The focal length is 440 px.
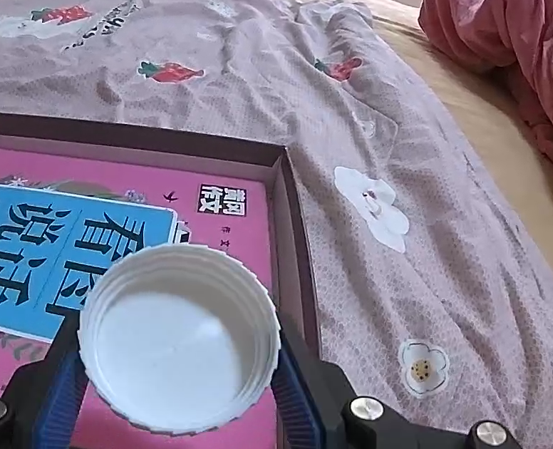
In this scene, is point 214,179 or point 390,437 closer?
point 390,437

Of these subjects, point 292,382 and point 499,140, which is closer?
point 292,382

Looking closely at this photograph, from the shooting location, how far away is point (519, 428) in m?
0.21

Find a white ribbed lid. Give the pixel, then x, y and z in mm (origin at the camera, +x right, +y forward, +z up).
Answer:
(178, 341), at (-25, 109, -31)

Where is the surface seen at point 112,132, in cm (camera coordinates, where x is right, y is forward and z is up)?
(-11.6, 29.1, 6.6)

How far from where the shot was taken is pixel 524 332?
0.25 meters

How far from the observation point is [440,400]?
0.21m

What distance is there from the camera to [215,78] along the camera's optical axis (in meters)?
0.46

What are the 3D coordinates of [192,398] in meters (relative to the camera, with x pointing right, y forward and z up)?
(-0.019, 0.099, -0.042)

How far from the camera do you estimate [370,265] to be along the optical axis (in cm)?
26.8

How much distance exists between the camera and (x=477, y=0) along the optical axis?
701 mm

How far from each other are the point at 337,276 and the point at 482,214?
0.648 feet

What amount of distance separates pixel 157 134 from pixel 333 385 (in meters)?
0.25

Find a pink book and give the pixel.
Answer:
(185, 184)

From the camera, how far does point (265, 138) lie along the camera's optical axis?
39.0 cm

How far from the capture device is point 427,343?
0.769 feet

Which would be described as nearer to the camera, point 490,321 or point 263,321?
point 263,321

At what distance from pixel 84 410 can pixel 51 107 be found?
1.009 feet

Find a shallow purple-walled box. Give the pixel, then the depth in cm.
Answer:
(292, 199), 26.6 cm

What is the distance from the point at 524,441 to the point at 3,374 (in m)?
0.27
